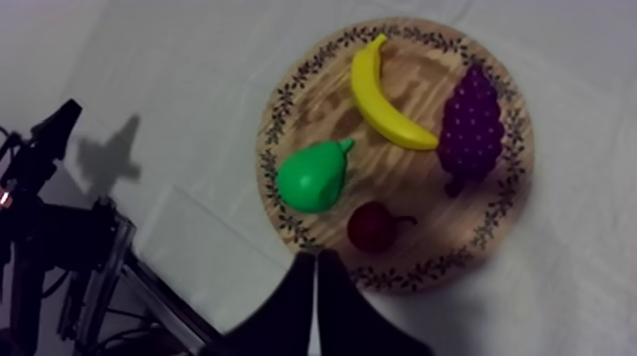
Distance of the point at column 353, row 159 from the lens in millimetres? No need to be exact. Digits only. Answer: 404
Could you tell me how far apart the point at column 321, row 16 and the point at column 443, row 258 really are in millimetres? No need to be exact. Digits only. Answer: 338
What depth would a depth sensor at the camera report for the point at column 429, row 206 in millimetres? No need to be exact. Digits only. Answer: 367
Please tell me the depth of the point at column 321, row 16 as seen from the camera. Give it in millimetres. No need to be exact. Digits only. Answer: 456
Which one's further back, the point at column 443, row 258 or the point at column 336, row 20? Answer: point at column 336, row 20
